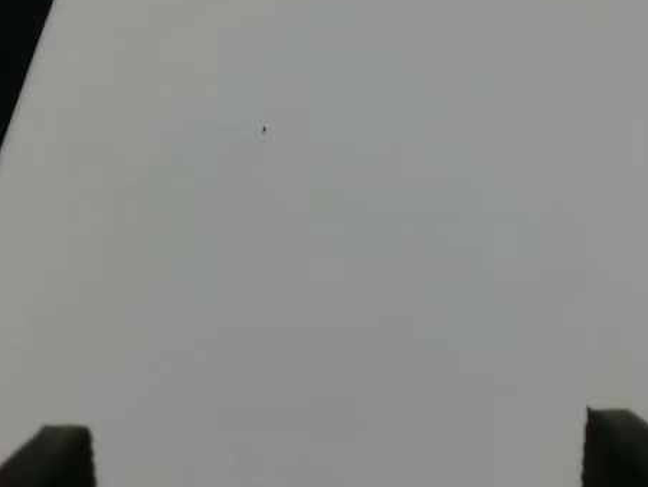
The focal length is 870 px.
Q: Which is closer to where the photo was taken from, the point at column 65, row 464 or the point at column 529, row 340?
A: The point at column 65, row 464 is in front.
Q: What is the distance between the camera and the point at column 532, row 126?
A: Maybe 496 millimeters.
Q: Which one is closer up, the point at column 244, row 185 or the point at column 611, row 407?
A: The point at column 611, row 407 is closer.
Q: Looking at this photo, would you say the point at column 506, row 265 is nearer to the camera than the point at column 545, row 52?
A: yes
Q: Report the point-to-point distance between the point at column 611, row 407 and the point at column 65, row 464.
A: 342 millimeters
